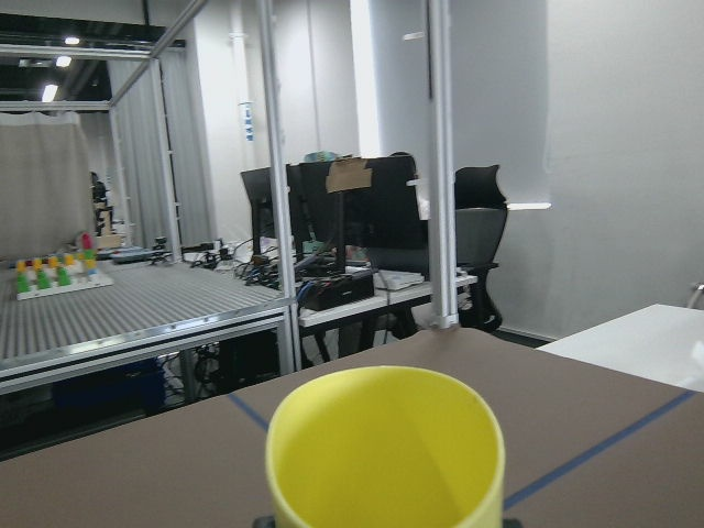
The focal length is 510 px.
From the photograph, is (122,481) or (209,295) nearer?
(122,481)

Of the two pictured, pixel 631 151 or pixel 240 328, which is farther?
pixel 631 151

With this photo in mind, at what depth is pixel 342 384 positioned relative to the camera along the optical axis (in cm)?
18.2

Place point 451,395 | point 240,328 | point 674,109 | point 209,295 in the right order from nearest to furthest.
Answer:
point 451,395 < point 240,328 < point 209,295 < point 674,109

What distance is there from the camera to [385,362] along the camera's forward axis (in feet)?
2.520

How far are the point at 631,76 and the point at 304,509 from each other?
9.337 feet

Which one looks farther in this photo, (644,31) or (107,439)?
(644,31)

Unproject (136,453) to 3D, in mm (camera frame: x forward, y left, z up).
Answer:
(549, 231, -201)

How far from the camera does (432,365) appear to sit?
734 mm

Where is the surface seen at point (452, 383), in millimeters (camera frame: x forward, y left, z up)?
(168, -33, -38)

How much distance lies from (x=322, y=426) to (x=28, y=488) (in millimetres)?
469

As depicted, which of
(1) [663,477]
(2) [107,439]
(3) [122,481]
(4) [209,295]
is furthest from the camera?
(4) [209,295]

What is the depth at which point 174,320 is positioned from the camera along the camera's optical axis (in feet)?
4.101

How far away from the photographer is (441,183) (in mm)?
878

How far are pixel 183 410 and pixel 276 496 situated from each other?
0.568 meters

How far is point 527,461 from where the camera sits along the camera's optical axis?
1.539 ft

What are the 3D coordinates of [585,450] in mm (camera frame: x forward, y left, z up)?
(480, -219, -172)

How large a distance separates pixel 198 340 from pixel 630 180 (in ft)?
7.451

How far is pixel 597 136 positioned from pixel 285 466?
290.2 centimetres

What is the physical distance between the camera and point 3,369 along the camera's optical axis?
103.7 cm

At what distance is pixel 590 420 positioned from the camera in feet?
1.752

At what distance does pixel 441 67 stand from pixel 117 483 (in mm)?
737

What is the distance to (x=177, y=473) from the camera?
1.658ft
